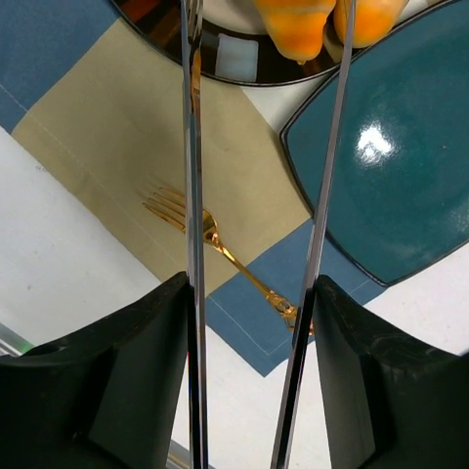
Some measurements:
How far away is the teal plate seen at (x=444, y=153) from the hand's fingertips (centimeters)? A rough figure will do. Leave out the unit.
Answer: 22
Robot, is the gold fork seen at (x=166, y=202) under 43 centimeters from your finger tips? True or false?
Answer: true
